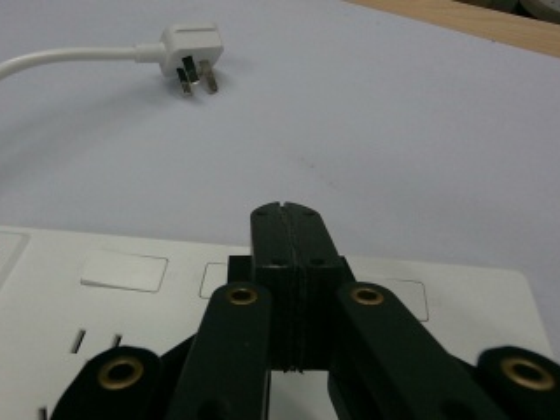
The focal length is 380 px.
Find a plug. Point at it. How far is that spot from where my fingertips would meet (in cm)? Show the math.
Where the fingertips would meet: pixel (279, 231), depth ≈ 11.2 cm
Plug: pixel (186, 51), depth ≈ 22.5 cm
Ahead = object depth − fingertip depth = 22.5 − 11.2 = 11.3 cm
Right of the fingertips ≈ -4.6 cm
Down from the fingertips ≈ -10.0 cm
Distance = √(ahead² + right² + down²) = √(11.3² + (-4.6)² + (-10.0)²) = 15.8 cm
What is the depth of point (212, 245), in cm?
14.0
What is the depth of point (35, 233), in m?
0.148
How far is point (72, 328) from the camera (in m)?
0.123
